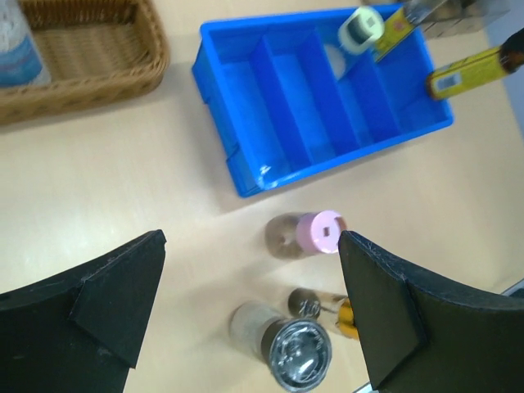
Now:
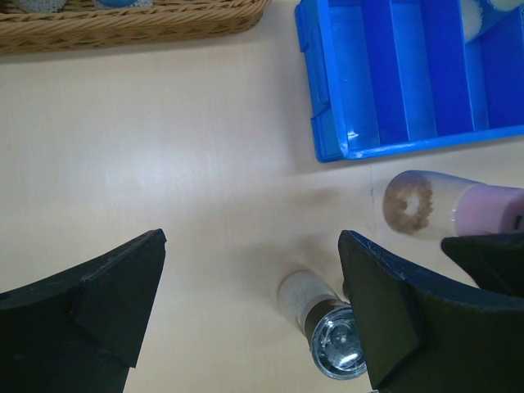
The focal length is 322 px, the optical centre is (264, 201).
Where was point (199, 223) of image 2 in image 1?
hidden
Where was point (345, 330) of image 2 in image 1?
[298, 343]
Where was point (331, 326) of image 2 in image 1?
[284, 343]
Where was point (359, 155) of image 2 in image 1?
[275, 185]
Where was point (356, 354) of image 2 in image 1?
[312, 363]
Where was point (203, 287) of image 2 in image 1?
[153, 346]
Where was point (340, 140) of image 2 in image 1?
[254, 175]
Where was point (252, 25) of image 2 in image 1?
[155, 87]
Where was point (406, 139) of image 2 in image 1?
[310, 164]
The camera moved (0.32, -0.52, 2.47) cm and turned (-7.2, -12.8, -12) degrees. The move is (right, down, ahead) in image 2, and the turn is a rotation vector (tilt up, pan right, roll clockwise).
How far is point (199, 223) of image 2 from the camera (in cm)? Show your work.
In image 1: hidden, so can't triangulate
Depth by eye ≈ 36.5 cm
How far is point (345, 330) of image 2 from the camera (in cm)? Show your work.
In image 1: (298, 343)
Lens distortion: small
Without the rotation = (298, 343) rotated by (7.2, 12.8, 12) degrees = (343, 313)
Disparity in y = 313 − 330 = -17 px
Pixels from centre = 313 − 201 = 112 px
Depth = (focal length × move down − pixels from centre × move ahead) ÷ disparity = (322 × (-0.52) − 112 × 2.47) ÷ (-17) = (-167.44 − 276.64) ÷ (-17) = -444.08 ÷ (-17) = 26.1 cm
